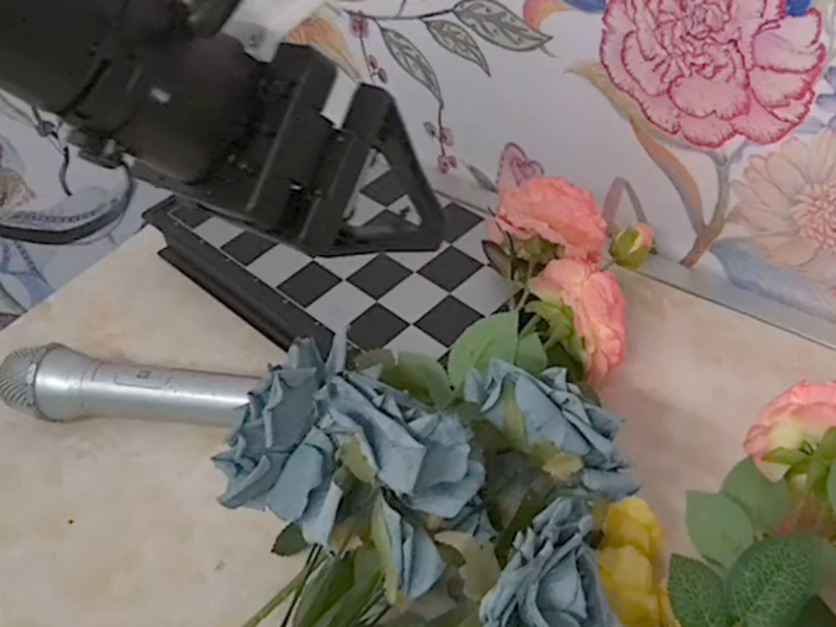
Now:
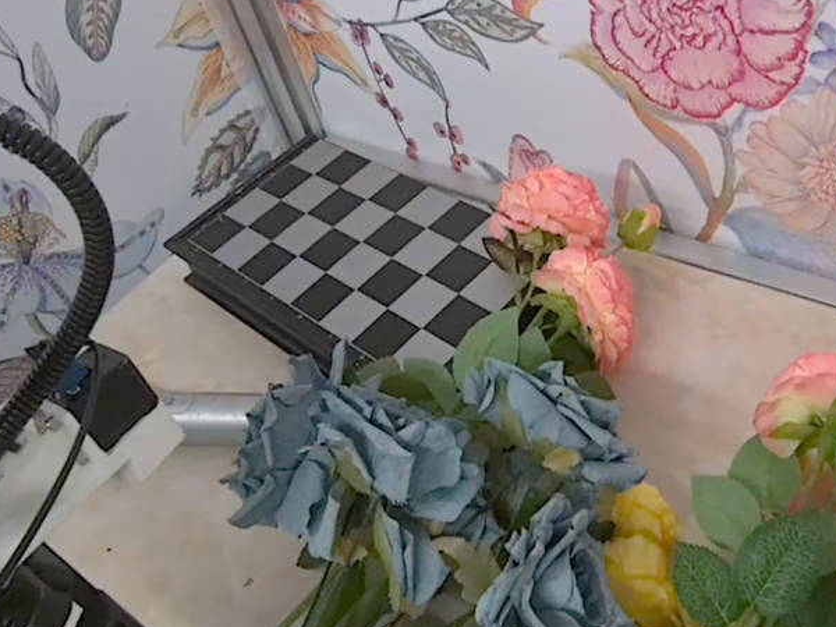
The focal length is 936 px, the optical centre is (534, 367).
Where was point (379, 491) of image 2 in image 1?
[383, 480]
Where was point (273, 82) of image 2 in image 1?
hidden
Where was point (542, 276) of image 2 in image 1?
[538, 284]
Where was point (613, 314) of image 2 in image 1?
[607, 327]
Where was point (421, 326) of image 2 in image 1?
[411, 322]
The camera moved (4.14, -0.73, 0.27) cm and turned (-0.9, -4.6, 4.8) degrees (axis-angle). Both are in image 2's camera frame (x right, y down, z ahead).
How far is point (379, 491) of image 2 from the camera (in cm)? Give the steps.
Match in image 1: (383, 480)
Lens distortion: small, but non-square pixels can throw off triangulation
Estimated depth: about 43.3 cm
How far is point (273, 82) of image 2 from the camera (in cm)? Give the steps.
Match in image 1: hidden, so can't triangulate
Estimated depth: about 86.5 cm
